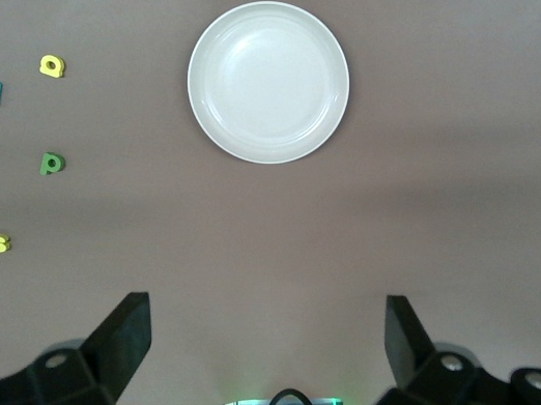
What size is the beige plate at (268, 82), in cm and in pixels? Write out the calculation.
Real span ≈ 19.9 cm
Opposite edges: (210, 24), (326, 140)
Span in the image = √((326 − 210)² + (140 − 24)²) = 164 px
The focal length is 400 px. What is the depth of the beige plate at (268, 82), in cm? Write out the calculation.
Distance = focal length × real span ÷ span in the image = 400 × 19.9 ÷ 164 = 48.5 cm
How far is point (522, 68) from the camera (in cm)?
51.6
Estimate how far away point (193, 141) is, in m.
0.534
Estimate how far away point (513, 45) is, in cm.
50.8
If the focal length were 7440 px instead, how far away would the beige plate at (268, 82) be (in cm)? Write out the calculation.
Distance = focal length × real span ÷ span in the image = 7440 × 19.9 ÷ 164 = 902.8 cm
